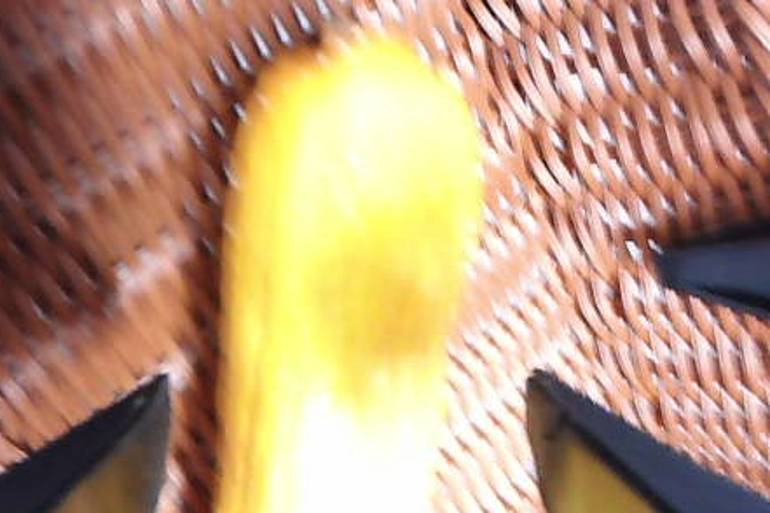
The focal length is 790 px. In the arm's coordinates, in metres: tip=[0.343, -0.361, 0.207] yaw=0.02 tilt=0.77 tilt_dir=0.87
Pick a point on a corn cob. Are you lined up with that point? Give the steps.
Corn cob: pixel (337, 344)
Going straight down, the gripper lands at: (220, 398)
Error right in the image ≈ 0.017 m
Error up in the image ≈ 0.011 m
Image right, in the arm's axes = (cos(yaw), sin(yaw)) = (cos(0.02), sin(0.02)) = (1.000, 0.020)
Image up, in the arm's axes = (-sin(yaw), cos(yaw)) = (-0.020, 1.000)
Move = error right × image right + error up × image up = 0.017 × (1.000, 0.020) + 0.011 × (-0.020, 1.000) = (0.017, 0.011) m
Target = tip + move = (0.343, -0.361) + (0.017, 0.011) = (0.360, -0.350) m
Length of the move = √(0.017² + 0.011²) = 0.02025 m
Lined up (within 0.02 m)? 0.02025 ≥ 0.02, so no
